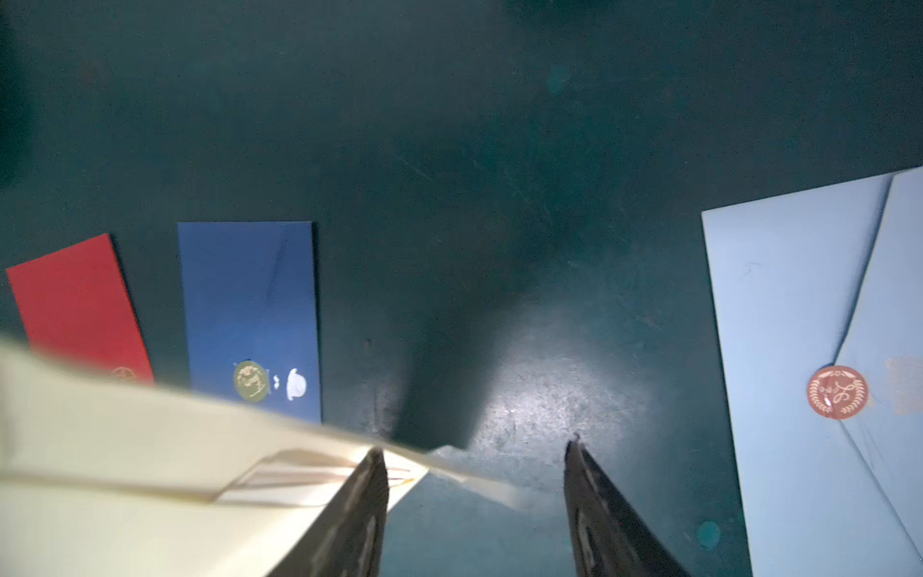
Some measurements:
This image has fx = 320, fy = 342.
- I'm trying to figure out the layout here. Is the round seal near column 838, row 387 on the left or the right of the blue envelope near column 248, row 263 in the photo?
- right
- Would a person carrying the red envelope near column 88, row 319 over to the round seal have to move it toward the right or the left side of the photo?
- right
- For moving the round seal to the blue envelope near column 248, row 263, state the direction in the image: up or down.
- up
